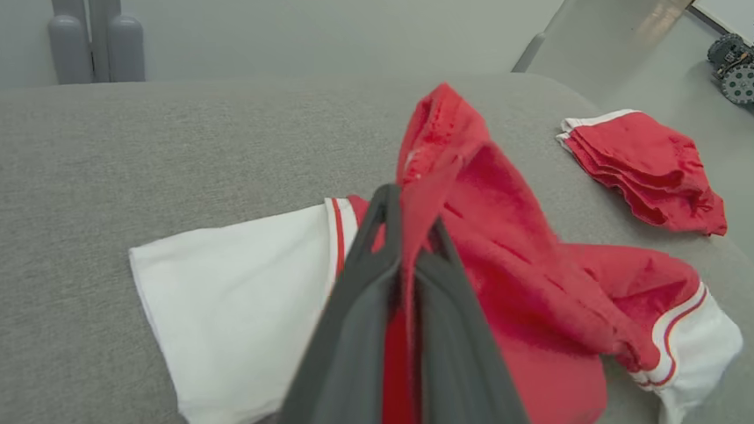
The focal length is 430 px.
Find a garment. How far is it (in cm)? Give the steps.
Location: (639, 156)
Endpoints: (596, 117), (725, 233)
Apparent size = sqrt((725 - 596)^2 + (233 - 117)^2) = 173 px
Physical size: about 18.3 cm
Distance = focal length * physical size / apparent size = 430 * 18.3 / 173 = 45.5 cm
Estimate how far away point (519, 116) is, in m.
0.493
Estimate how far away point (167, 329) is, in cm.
20.4
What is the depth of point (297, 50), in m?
0.749
